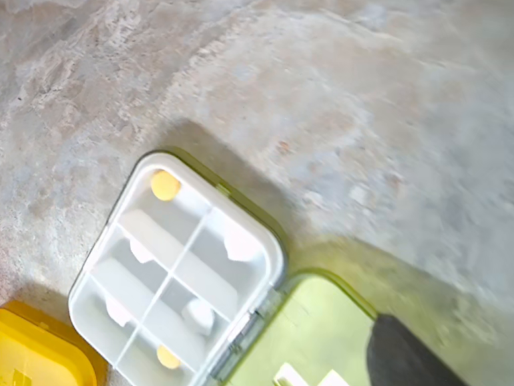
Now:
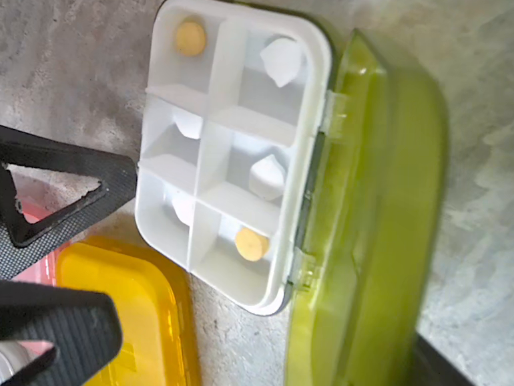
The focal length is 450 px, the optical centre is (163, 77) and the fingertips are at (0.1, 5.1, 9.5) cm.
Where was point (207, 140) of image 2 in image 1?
[155, 268]
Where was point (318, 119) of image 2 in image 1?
[261, 300]
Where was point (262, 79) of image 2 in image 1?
[218, 245]
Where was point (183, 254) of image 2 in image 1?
[113, 351]
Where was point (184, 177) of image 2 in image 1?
[125, 286]
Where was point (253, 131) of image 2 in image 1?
[199, 280]
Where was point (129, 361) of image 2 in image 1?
out of view
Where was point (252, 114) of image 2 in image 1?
[201, 264]
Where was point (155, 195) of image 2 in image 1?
[91, 291]
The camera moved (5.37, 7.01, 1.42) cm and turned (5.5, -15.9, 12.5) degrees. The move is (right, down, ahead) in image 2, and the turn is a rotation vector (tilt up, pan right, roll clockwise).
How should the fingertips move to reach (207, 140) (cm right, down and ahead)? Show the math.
In image 1: (155, 268)
Lens distortion: small
Corrected for the turn = (155, 268) rotated by (-5.5, 15.9, -12.5) degrees = (336, 315)
Disparity in y = 315 - 140 = 175 px
Pixels from centre = 315 - 77 = 238 px
Depth = (focal length × move down - pixels from centre × move ahead) / disparity = (450 × 7.01 - 238 × 1.42) / 175 = (3154.5 - 337.96) / 175 = 2816.54 / 175 = 16.1 cm
Right of the camera ≈ 1.6 cm
Down from the camera ≈ 2.1 cm
Offset = (right, down, depth) - fingertips = (1.6, 2.1, 16.1) - (0.1, 5.1, 9.5) = (1.5, -3.0, 6.6) cm
Would the fingertips close on that exact spot? no
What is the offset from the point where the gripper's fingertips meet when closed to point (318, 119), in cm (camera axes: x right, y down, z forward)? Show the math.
In image 1: (261, 300)
Lens distortion: small, but non-square pixels can throw off triangulation
Estimated depth ≈ 14.2 cm
Right of the camera = (x - centre x) × depth / focal length = (318 - 163) × 14.2 / 450 = 4.9 cm
Down from the camera = (y - centre y) × depth / focal length = (119 - 77) × 14.2 / 450 = 1.3 cm
Offset = (right, down, depth) - fingertips = (4.9, 1.3, 14.2) - (0.1, 5.1, 9.5) = (4.8, -3.8, 4.7) cm
Would the fingertips close on that exact spot? no
